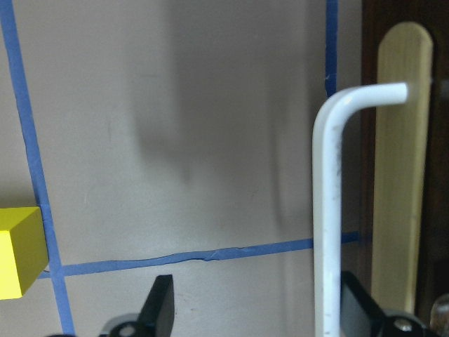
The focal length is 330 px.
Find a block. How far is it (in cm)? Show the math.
Pixel: (24, 258)
Endpoints: (24, 207), (24, 293)
Size in the image = 293 - 207 = 86 px
Actual size: about 6.5 cm
Distance from the camera = focal length * actual size / size in the image = 330 * 6.5 / 86 = 24.9 cm
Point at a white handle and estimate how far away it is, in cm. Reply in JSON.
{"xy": [346, 102], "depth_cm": 14.9}
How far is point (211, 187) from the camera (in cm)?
27.8
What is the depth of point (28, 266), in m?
0.238
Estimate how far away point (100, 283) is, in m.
0.284
